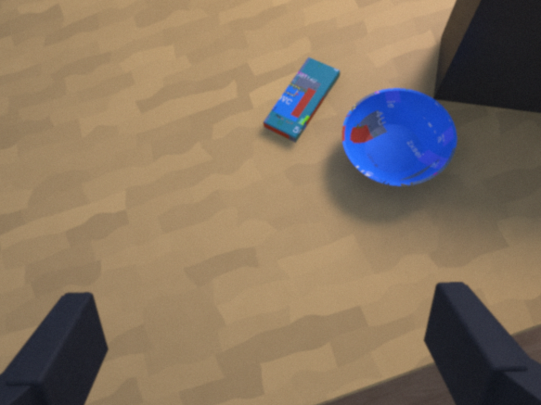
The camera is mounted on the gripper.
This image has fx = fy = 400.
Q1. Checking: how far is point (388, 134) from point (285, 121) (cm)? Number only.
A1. 10

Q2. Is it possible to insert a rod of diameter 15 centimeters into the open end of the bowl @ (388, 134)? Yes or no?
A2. No

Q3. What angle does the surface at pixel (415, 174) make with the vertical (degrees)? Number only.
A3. 45

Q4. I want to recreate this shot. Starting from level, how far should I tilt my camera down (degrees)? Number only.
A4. 68

